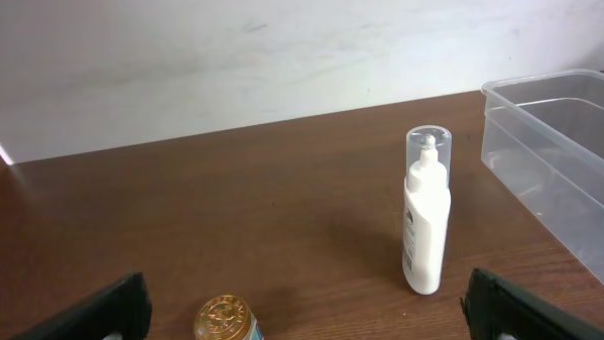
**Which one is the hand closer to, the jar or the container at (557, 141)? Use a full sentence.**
Relative to the fingertips, the closer of the jar and the container at (557, 141) is the jar.

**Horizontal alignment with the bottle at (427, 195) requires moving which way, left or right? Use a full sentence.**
From the hand's current position, the bottle at (427, 195) is to the right.

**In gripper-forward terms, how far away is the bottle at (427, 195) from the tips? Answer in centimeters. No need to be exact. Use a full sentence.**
The approach-axis offset between the TCP and the bottle at (427, 195) is 12 centimeters.

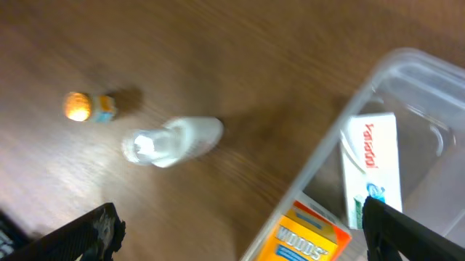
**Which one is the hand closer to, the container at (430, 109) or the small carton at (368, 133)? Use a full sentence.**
Relative to the fingertips, the closer of the container at (430, 109) and the small carton at (368, 133) is the small carton.

